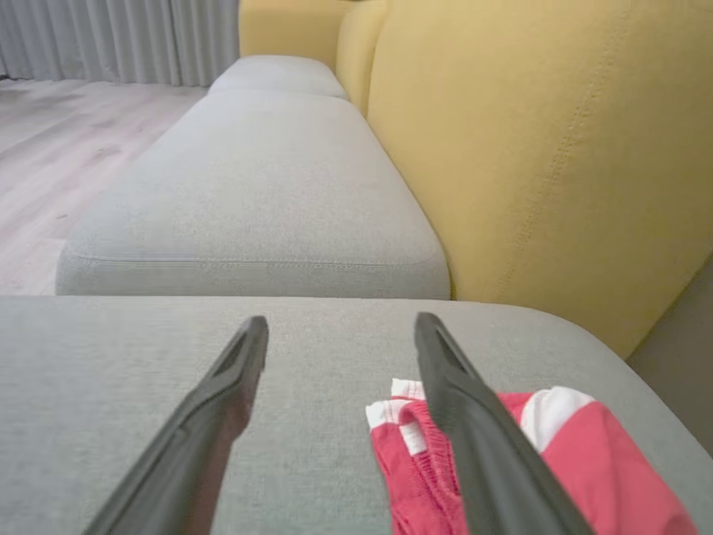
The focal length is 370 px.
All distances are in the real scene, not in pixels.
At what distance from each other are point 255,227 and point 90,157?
1.59 meters

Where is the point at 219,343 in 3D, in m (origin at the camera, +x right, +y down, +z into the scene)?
(-0.112, 0.062, 0.289)

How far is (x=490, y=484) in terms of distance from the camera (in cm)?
6.1

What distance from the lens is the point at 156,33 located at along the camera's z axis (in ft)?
9.64

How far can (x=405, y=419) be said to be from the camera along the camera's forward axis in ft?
0.75

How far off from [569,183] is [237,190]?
44.3 centimetres

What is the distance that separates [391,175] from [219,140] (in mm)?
359

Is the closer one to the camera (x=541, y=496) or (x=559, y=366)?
(x=541, y=496)

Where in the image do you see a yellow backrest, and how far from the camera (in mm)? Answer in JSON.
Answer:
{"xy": [567, 149], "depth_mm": 401}

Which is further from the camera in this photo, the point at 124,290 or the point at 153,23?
the point at 153,23

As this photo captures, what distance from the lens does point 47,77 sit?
2.97 meters

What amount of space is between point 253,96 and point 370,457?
118.0 cm

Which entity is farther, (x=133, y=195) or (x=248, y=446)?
(x=133, y=195)

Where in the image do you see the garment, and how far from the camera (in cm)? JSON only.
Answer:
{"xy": [567, 461], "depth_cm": 19.7}

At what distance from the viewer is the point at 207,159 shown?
2.169 feet

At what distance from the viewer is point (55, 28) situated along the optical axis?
282.0cm

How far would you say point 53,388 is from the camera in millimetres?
227

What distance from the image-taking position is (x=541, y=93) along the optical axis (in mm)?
419

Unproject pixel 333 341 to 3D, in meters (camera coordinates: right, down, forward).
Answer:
(-0.020, 0.063, 0.308)
